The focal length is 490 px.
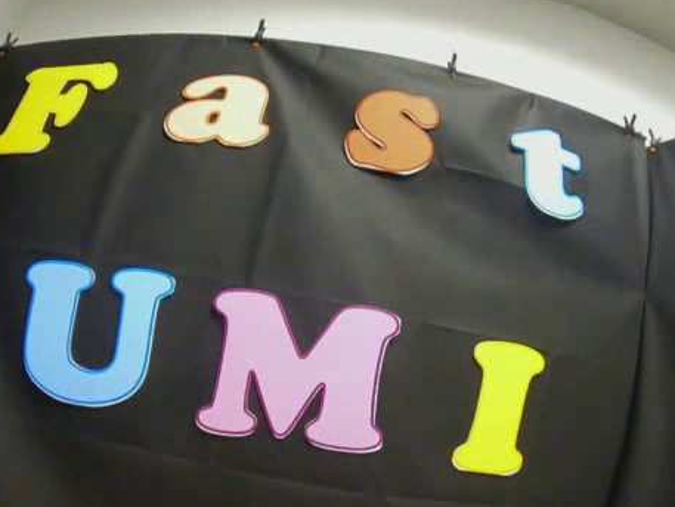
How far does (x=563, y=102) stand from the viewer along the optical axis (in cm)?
128.1

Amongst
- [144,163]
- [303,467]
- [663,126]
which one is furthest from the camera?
[663,126]

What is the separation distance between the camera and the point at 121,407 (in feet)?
2.695

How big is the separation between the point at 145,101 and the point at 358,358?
0.888 m

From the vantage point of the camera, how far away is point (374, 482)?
0.811 meters

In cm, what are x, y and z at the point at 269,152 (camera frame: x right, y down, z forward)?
(-15.3, -26.8, 106.8)

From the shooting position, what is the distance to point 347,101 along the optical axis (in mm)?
1151

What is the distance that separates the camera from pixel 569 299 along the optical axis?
989 millimetres

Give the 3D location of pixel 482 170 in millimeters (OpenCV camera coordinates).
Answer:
(344, -240, 1099)

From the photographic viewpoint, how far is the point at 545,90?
1.320 m

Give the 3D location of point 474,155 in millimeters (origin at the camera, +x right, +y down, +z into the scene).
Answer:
(331, -285, 1116)

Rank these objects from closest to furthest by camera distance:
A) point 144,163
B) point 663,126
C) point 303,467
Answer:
1. point 303,467
2. point 144,163
3. point 663,126

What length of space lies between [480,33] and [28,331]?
5.476 feet

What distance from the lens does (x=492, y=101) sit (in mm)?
1205

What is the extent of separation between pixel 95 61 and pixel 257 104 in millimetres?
489

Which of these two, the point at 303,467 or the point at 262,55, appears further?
the point at 262,55

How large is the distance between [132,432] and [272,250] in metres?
0.507

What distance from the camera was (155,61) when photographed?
44.52 inches

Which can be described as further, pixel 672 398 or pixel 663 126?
pixel 663 126

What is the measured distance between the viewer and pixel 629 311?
0.995 m

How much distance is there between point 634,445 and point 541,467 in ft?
0.841

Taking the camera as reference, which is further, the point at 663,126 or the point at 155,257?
the point at 663,126

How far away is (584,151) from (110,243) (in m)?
1.215
